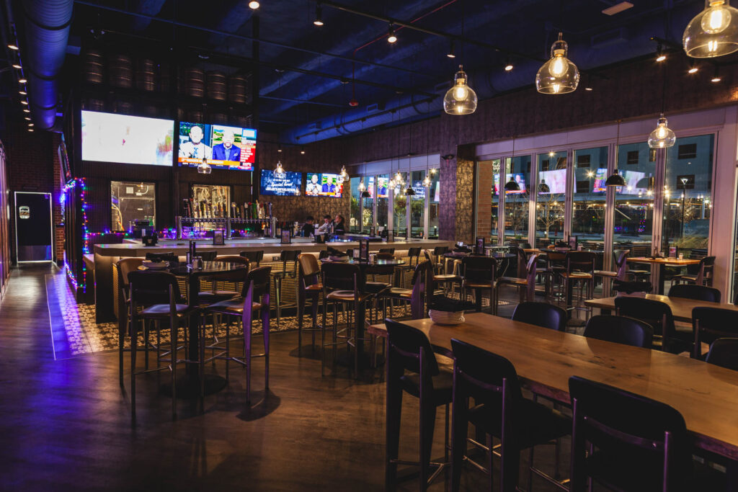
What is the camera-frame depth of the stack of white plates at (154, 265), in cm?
418.0
